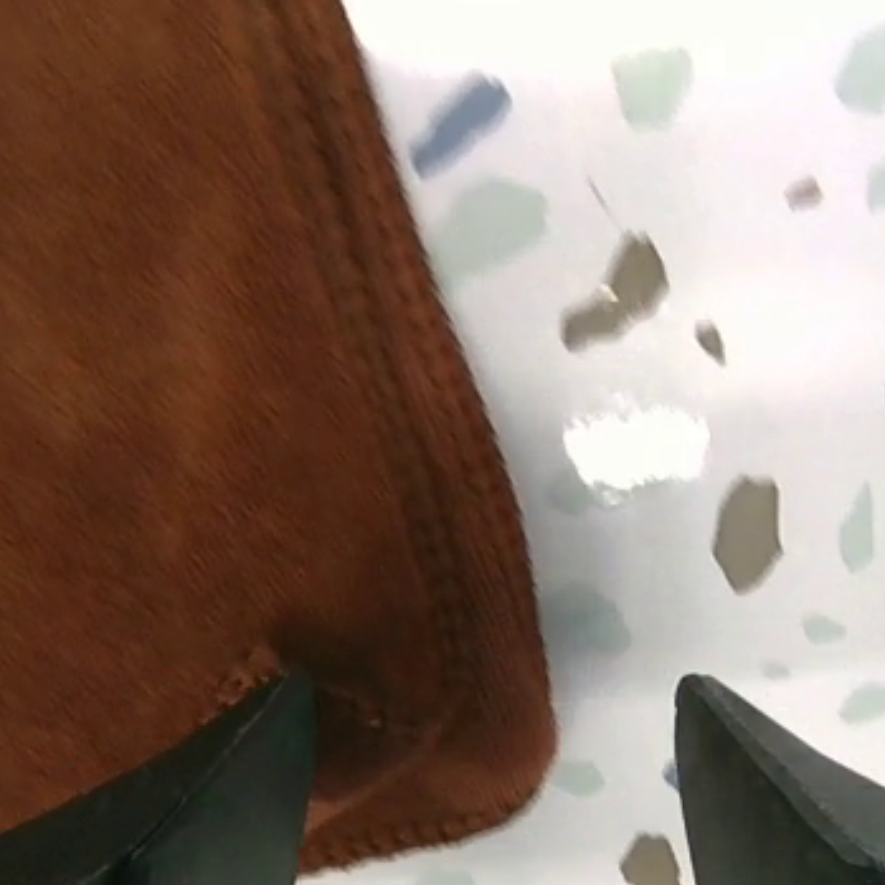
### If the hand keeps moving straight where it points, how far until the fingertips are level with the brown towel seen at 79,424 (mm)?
28

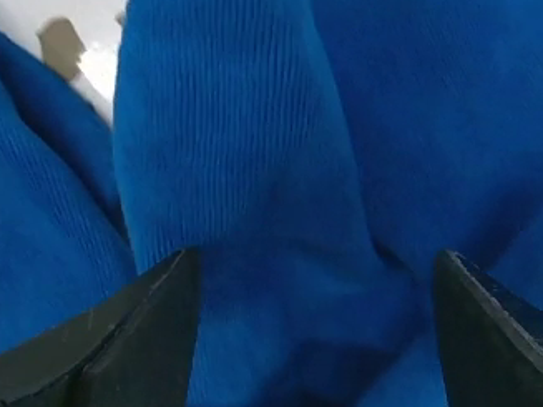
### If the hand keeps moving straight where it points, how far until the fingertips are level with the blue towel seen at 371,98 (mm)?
52

